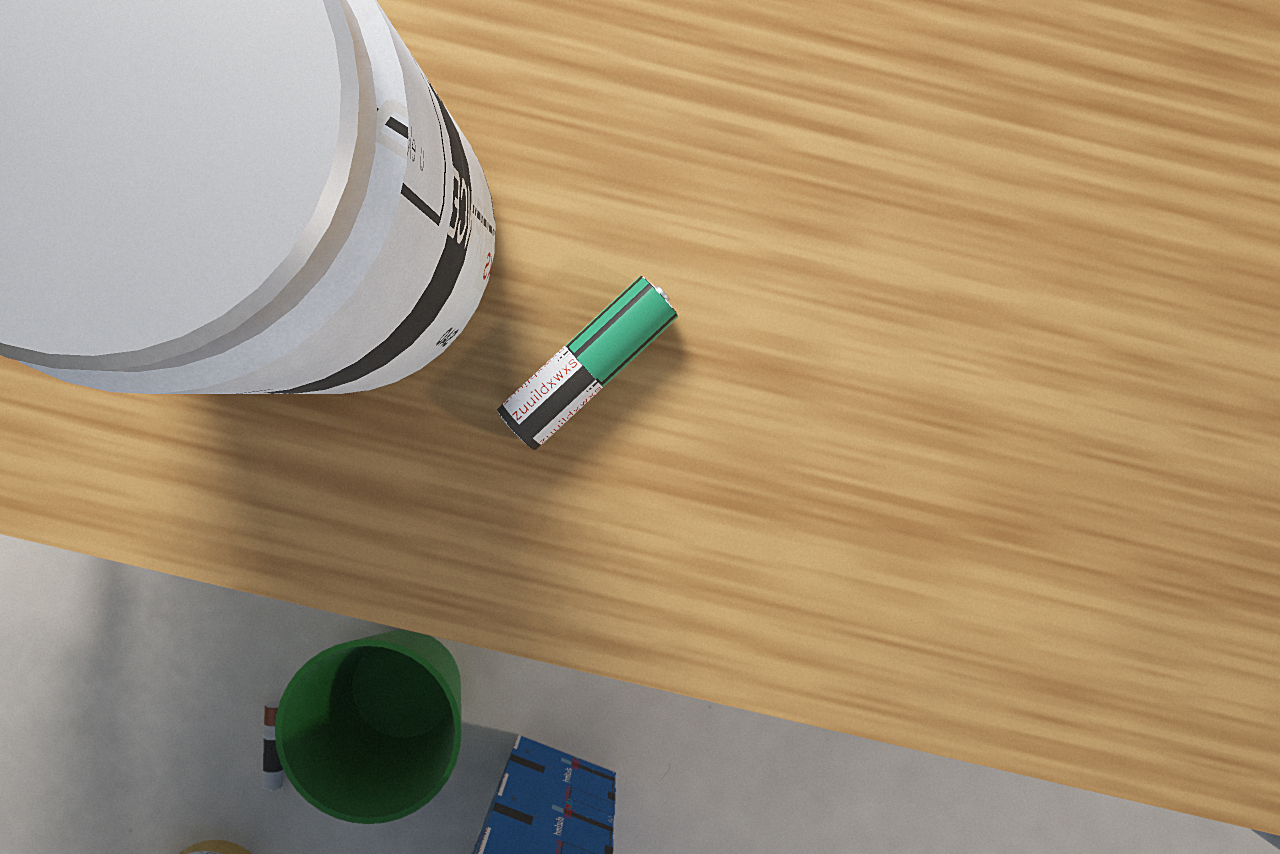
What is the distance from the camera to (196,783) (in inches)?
23.80

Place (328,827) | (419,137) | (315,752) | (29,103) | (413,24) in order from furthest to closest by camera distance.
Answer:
(328,827) → (315,752) → (413,24) → (419,137) → (29,103)

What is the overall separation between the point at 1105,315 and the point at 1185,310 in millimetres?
21

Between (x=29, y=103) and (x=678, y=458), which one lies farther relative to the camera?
(x=678, y=458)

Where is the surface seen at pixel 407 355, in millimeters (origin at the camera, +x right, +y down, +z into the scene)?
(-52, -16, 254)

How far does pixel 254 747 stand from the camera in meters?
0.60

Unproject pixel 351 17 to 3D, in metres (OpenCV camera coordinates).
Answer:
(-0.041, -0.059, 0.162)

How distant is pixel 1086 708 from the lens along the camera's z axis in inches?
11.65

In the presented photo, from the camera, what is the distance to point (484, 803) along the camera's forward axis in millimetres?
606

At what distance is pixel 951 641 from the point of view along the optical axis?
0.29 meters

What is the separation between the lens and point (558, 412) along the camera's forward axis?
0.28 meters

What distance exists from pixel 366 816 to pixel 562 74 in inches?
14.66

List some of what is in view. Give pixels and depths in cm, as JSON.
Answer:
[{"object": "cup", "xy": [372, 726], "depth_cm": 60.0}]

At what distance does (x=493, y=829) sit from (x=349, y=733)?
137 mm

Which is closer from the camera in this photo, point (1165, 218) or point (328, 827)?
point (1165, 218)

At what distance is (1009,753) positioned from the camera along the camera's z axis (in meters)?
0.30

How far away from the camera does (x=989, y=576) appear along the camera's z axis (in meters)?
0.29

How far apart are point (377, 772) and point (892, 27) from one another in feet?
1.42
